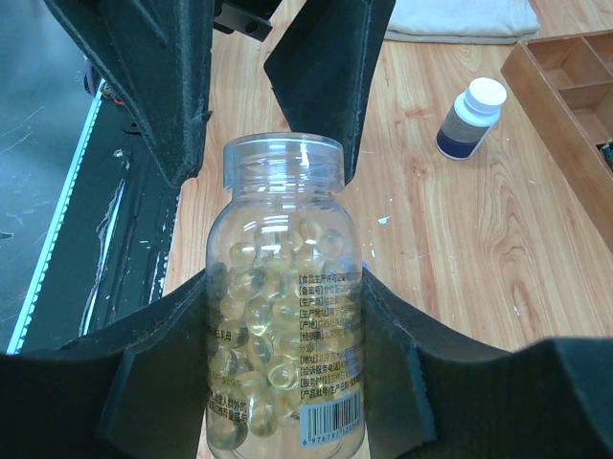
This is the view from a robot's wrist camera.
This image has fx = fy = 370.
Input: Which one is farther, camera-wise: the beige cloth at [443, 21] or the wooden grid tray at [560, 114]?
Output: beige cloth
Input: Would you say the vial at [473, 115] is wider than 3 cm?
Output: yes
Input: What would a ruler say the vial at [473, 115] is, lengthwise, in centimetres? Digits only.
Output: 9.4
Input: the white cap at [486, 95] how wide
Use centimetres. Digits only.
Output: 3.7
